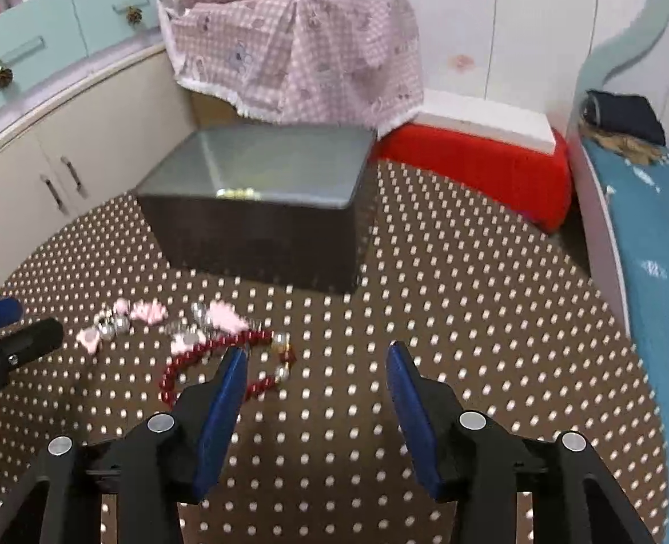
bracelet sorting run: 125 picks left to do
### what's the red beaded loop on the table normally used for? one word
Jewelry

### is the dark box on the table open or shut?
The box is open at the top.

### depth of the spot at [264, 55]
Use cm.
69.6 cm

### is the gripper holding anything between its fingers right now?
No, nothing's gripped.

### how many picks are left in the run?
There are 125 picks left.

